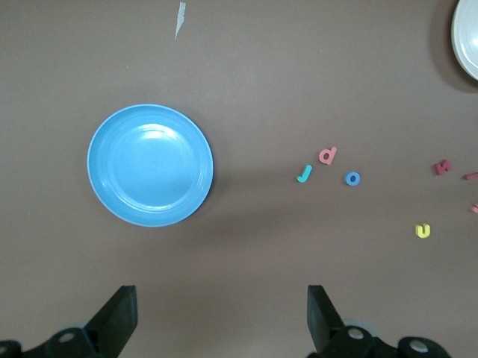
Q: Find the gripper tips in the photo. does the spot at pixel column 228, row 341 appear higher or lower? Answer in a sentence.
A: In the photo, the spot at pixel column 228, row 341 appears lower than the gripper tips.
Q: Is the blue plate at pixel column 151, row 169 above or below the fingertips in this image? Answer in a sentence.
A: The blue plate at pixel column 151, row 169 appears above the fingertips in the image.
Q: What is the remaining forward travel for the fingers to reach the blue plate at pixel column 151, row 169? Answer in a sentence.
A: In the gripper's forward direction, the gap from the tips to the blue plate at pixel column 151, row 169 measures 32.1 cm.
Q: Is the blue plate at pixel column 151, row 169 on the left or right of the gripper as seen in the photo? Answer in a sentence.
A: The lateral correction needed for the blue plate at pixel column 151, row 169 is to the left.
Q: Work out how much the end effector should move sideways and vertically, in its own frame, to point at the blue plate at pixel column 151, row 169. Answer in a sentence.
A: To center the blue plate at pixel column 151, row 169 on the tool axis, the gripper moves 13.8 cm to the left and 5.5 cm up.
